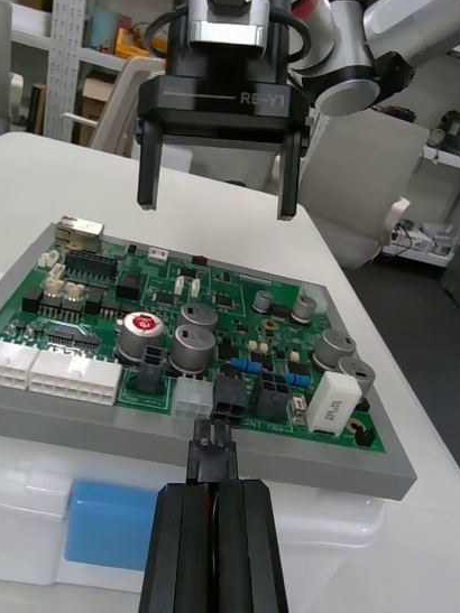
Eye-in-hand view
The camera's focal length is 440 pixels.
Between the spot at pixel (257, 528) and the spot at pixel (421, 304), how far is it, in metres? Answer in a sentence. The Euclidean distance from the spot at pixel (421, 304) to the spot at pixel (257, 528) measures 3.410 m.
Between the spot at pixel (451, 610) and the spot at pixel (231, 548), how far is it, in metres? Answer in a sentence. The Euclidean distance from the spot at pixel (231, 548) to the spot at pixel (451, 610) measures 0.308 m.
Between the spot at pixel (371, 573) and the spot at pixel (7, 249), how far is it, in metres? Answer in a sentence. The Euclidean distance from the spot at pixel (7, 249) to the spot at pixel (371, 573) measures 0.517 m.
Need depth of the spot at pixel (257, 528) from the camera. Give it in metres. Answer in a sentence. In camera coordinates, the spot at pixel (257, 528) has a depth of 0.090 m.
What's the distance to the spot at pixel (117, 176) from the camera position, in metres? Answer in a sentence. In camera coordinates, the spot at pixel (117, 176) has a depth of 0.927 m.
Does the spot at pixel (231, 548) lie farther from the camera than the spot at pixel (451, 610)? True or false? false
